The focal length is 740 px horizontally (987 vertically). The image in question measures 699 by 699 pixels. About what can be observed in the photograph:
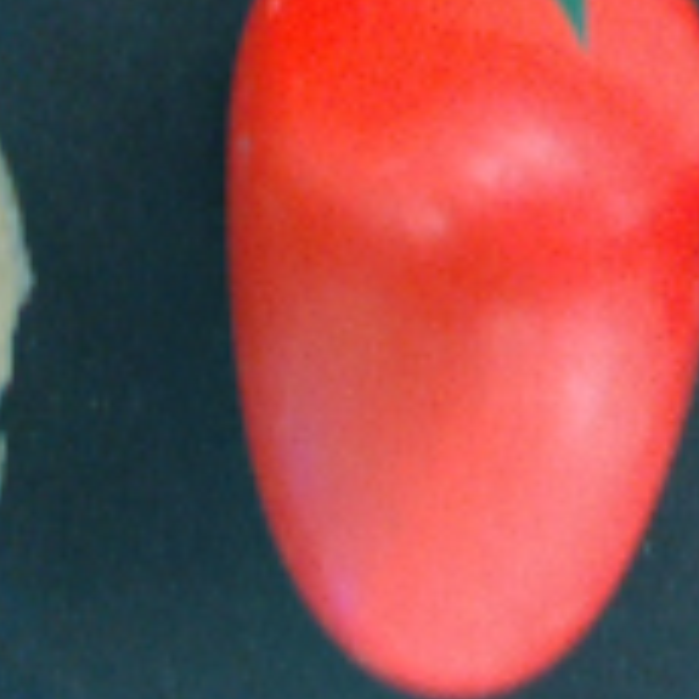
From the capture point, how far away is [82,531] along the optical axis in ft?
0.359

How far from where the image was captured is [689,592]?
12.7 centimetres

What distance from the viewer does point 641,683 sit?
0.135 m

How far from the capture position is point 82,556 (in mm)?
111

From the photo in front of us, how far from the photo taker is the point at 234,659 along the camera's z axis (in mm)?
123

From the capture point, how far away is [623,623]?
128 millimetres

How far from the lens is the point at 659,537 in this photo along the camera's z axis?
0.121 m
